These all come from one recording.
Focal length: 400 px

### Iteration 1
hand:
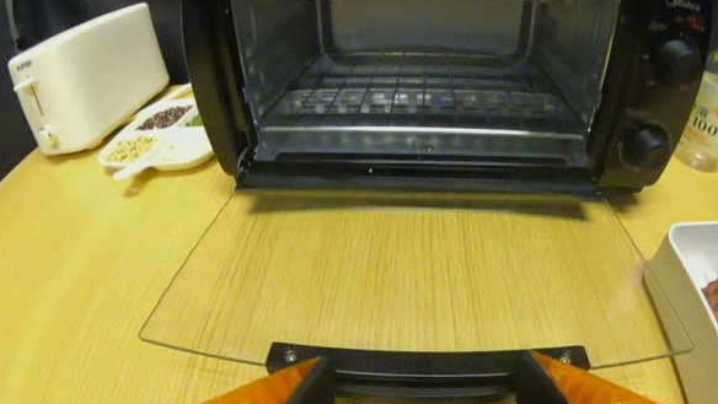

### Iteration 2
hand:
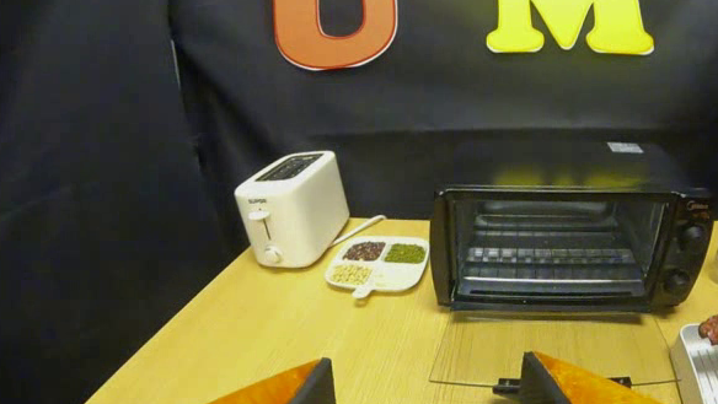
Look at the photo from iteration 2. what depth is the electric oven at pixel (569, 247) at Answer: 19.2 in
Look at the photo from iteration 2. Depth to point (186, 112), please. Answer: 31.6 in
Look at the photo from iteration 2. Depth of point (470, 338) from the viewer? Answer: 16.9 in
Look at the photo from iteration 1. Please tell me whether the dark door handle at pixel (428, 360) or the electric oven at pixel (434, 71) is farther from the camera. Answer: the electric oven
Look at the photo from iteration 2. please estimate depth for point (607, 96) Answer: 24.3 in
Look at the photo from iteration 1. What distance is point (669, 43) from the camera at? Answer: 6.2 in
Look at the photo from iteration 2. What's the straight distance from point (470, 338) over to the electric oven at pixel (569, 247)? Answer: 8.1 in
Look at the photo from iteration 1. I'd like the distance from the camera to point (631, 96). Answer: 7.4 in
